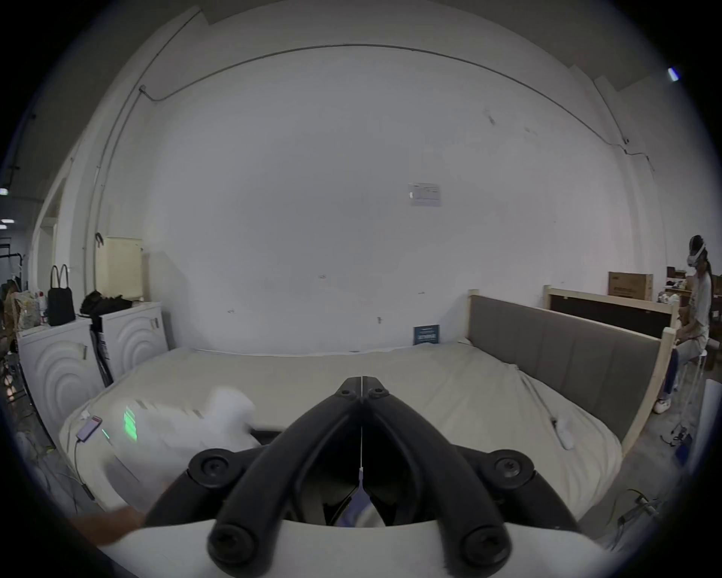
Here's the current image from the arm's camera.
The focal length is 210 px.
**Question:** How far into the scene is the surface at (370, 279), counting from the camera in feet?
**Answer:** about 4.3 feet

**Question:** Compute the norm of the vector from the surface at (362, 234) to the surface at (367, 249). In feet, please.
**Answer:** about 0.3 feet

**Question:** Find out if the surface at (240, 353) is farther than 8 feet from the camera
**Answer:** nope

